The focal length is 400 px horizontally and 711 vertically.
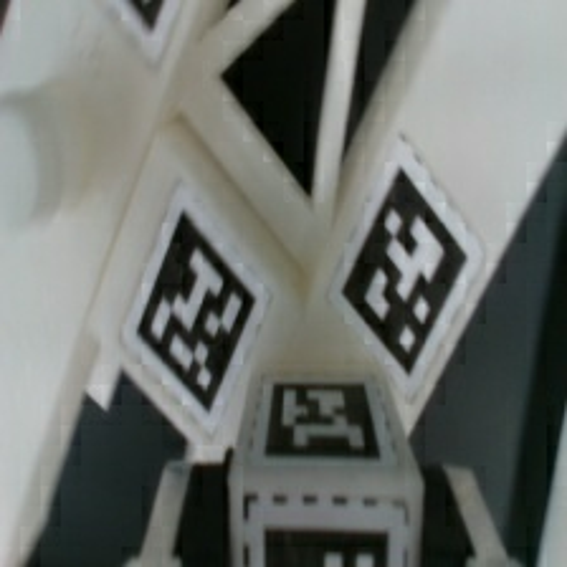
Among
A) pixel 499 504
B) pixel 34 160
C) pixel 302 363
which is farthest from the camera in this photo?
pixel 499 504

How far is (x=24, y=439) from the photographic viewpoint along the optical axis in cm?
10.4

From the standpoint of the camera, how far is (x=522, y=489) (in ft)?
0.70

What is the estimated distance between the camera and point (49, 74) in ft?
0.30

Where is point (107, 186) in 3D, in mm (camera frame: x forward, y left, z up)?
(94, 42, 12)

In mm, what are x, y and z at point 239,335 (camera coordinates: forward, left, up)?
(98, 12, -8)

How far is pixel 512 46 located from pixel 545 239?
0.13 meters

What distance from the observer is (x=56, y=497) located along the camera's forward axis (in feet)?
0.69

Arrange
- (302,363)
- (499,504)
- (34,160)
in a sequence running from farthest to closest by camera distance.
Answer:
(499,504) → (302,363) → (34,160)

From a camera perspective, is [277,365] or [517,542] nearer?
[277,365]

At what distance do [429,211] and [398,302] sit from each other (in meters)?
0.01

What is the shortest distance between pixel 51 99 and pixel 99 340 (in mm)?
33

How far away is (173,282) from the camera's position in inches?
3.79

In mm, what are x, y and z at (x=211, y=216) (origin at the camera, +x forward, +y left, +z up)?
(94, 18, 8)

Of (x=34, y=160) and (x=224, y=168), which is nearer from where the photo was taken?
(x=34, y=160)

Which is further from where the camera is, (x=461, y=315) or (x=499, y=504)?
(x=499, y=504)

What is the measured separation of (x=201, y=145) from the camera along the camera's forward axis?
10.0 cm

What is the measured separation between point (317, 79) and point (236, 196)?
0.09 meters

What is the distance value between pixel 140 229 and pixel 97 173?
1.2 cm

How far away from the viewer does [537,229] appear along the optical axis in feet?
0.62

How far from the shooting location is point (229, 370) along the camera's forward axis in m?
0.10

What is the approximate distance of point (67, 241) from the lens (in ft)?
0.31

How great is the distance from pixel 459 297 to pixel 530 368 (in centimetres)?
13.5
